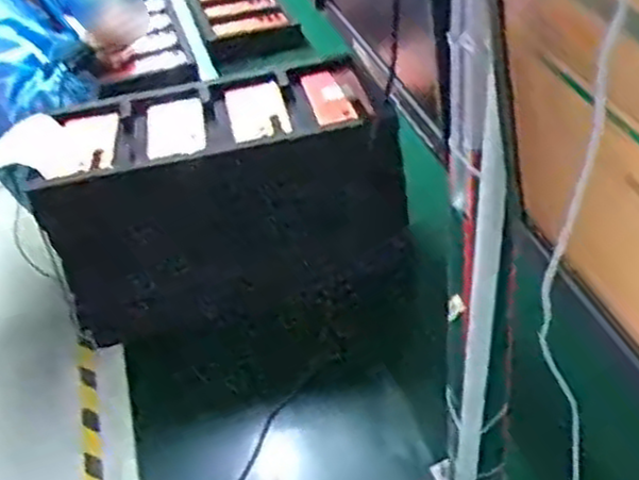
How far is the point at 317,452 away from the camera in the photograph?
5.053 feet

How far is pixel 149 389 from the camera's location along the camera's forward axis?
4.310 ft

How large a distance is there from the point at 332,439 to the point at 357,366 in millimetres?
288

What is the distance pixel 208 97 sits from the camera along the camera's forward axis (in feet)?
3.993

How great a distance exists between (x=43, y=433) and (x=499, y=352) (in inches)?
63.60

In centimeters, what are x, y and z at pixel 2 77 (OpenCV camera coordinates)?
(-66.7, -34.2, 174.3)

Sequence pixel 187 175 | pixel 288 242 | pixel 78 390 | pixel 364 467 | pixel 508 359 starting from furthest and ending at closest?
pixel 78 390
pixel 364 467
pixel 288 242
pixel 187 175
pixel 508 359

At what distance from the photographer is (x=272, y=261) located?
124.0 cm

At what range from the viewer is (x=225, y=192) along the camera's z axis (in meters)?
1.143

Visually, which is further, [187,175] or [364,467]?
[364,467]

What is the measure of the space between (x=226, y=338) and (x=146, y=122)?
0.363 m

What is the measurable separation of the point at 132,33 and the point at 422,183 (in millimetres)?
1027

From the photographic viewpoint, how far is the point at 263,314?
4.273ft

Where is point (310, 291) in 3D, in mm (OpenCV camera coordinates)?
(-13, 80, 1290)

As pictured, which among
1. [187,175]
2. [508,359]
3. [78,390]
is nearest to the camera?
[508,359]

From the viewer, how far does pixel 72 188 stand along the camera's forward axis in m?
1.132

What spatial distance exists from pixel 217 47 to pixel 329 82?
3.174 feet

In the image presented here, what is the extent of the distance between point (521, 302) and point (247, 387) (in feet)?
2.328

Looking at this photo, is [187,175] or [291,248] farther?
[291,248]

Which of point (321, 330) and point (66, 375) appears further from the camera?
point (66, 375)

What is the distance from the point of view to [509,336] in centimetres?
73.8

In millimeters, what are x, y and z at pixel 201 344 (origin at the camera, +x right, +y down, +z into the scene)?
(-186, 164, 1293)

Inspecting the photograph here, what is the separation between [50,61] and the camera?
1774 millimetres
